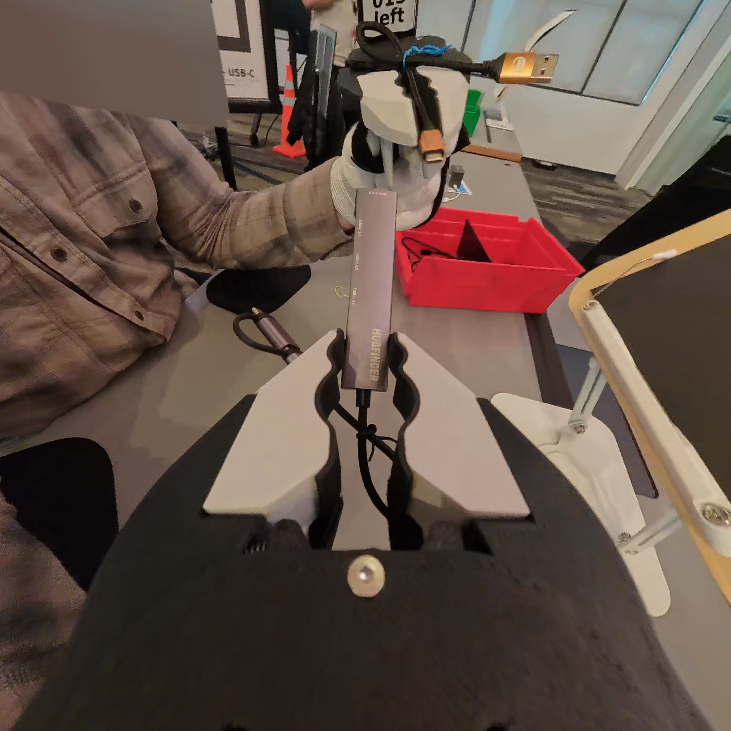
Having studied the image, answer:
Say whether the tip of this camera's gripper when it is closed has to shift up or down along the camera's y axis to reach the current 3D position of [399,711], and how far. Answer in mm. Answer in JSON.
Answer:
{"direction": "down", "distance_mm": 57}

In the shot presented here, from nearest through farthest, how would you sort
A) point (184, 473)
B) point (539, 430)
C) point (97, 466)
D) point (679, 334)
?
point (184, 473)
point (679, 334)
point (97, 466)
point (539, 430)

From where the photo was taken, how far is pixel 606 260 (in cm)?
110.5

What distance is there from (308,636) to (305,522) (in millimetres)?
29

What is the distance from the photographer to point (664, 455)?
19.7 centimetres

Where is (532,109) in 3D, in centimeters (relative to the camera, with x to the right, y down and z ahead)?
(210.3, -322.5, 386.3)

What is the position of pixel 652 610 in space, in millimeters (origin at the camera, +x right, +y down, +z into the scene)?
(266, 227, 284)

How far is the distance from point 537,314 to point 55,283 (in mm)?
696

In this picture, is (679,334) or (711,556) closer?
(711,556)

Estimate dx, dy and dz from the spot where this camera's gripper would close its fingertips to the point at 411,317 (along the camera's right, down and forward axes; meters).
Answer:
(0.081, -0.069, 0.385)

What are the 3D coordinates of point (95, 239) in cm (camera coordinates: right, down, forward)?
(-27.8, -13.0, 31.6)

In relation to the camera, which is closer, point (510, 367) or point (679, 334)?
point (679, 334)

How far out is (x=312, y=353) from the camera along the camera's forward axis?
114 mm

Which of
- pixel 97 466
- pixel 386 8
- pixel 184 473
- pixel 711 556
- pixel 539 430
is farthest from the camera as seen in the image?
pixel 539 430

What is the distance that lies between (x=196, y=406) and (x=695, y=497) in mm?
440

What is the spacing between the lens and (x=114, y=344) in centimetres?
34.9

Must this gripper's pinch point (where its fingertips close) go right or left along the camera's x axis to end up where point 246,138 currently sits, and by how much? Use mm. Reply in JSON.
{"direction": "left", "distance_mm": 1326}

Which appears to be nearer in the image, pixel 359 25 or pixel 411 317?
pixel 359 25

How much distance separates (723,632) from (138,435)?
1.989 ft

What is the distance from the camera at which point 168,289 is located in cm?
42.1

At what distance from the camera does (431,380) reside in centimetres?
10.1

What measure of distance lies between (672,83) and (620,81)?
20.64 inches

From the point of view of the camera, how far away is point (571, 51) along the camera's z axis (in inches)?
138.47

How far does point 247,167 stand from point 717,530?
3.57 metres

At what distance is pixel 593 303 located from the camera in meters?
0.29

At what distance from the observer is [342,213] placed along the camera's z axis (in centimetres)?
33.2

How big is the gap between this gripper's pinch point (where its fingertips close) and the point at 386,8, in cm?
25.5
